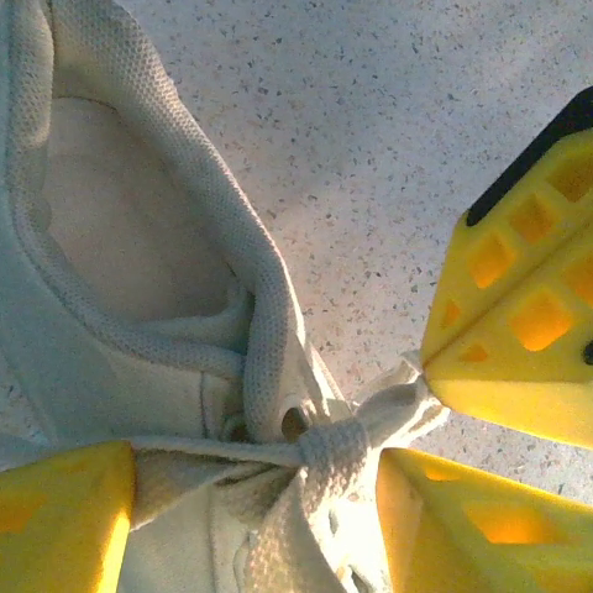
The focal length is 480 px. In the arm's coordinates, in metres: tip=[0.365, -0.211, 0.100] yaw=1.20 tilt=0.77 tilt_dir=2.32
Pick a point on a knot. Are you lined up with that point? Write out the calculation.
Knot: pixel (330, 439)
Where the gripper would land if lowered vertically: (248, 469)
Offset right in the image: about 0.016 m
Offset up in the image: about 0.005 m
Image right, in the arm's axes = (cos(yaw), sin(yaw)) = (cos(1.20), sin(1.20)) = (0.362, 0.932)
Image up, in the arm's axes = (-sin(yaw), cos(yaw)) = (-0.932, 0.362)
Move = offset right * image right + offset up * image up = 0.016 * (0.362, 0.932) + 0.005 * (-0.932, 0.362) = (0.001, 0.017) m
Target = tip + move = (0.365, -0.211) + (0.001, 0.017) = (0.366, -0.194) m
Distance to move = sqrt(0.001^2 + 0.017^2) = 0.017 m
Lined up (within 0.02 m)? 0.017 < 0.02, so yes
